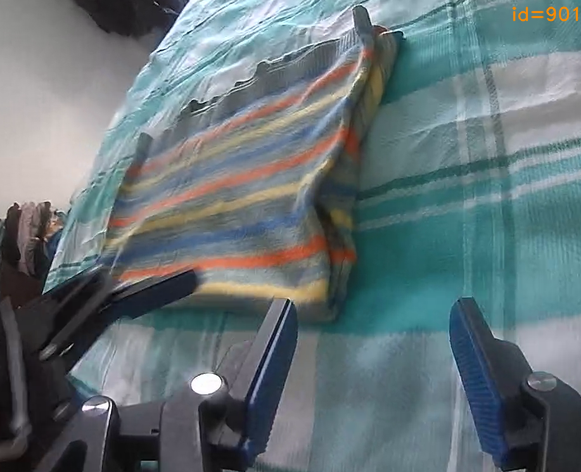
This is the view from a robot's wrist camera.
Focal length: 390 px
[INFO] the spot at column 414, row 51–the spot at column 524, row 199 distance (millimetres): 159
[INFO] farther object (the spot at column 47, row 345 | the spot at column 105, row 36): spot at column 105, row 36
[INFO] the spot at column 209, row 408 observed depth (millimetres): 77
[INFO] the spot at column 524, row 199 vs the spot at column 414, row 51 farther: spot at column 414, row 51
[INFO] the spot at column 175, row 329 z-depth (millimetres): 281
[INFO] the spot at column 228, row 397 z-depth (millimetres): 79
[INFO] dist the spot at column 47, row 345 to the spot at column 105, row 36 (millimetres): 2624
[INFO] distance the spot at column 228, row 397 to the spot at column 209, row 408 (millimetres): 5
